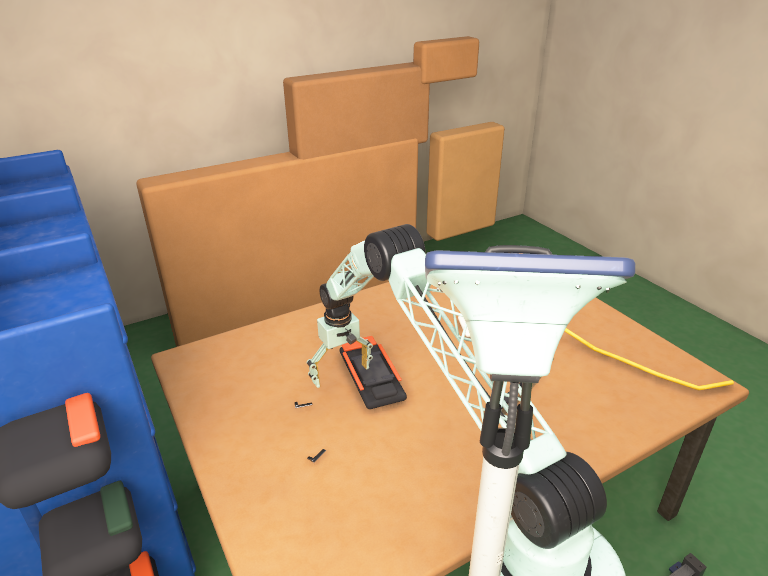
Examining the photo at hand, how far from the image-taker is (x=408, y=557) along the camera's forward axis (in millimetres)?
1510

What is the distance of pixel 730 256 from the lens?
350.2 cm

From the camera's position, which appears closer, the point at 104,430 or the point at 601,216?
the point at 104,430

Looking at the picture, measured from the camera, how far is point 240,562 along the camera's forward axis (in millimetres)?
1501

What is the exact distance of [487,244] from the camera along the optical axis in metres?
4.54

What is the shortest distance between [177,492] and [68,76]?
209.0cm

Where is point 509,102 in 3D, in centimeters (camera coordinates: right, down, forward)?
(95.0, -140.5, 438.6)

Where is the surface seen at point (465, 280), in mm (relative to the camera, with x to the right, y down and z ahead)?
(96, -9, 684)

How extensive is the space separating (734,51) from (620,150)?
932 mm

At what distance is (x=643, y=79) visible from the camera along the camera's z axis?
3686 mm

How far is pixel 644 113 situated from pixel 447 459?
2.96 metres

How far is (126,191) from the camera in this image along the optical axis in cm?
327.6

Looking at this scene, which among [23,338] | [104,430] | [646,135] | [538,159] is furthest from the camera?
[538,159]

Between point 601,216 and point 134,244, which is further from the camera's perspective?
point 601,216

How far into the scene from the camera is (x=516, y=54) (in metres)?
4.21

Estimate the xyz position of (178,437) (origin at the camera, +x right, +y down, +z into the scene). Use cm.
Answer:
(-100.6, 73.2, 283.7)

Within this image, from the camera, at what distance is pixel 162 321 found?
3.68 meters

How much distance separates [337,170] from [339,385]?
1577 mm

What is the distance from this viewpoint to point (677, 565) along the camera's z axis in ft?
7.36

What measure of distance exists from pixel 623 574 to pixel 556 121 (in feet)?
12.54

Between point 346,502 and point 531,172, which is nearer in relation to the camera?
point 346,502

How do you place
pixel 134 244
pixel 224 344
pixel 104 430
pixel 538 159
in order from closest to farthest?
pixel 104 430
pixel 224 344
pixel 134 244
pixel 538 159

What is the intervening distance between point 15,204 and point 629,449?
7.223 feet
